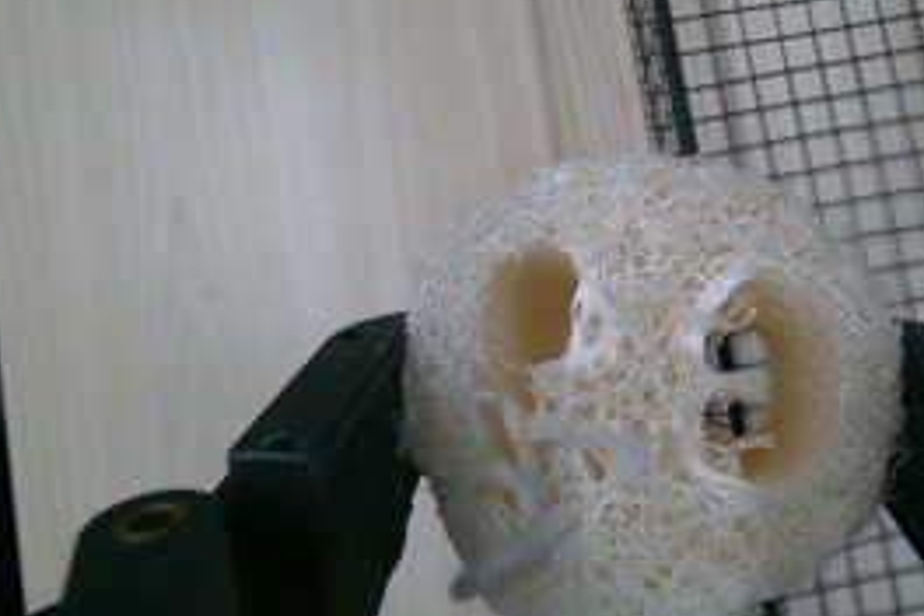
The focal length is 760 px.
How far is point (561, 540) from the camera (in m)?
0.08
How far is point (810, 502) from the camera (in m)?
0.08
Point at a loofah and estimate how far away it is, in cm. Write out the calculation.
Location: (631, 523)
Opposite edges: (406, 414), (896, 394)
Size in the image = sqrt((896 - 406)^2 + (414 - 394)^2) = 490 px
Real size ≈ 5.6 cm
Depth = focal length * real size / size in the image = 760 * 5.6 / 490 = 8.7 cm
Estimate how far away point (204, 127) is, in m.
0.28
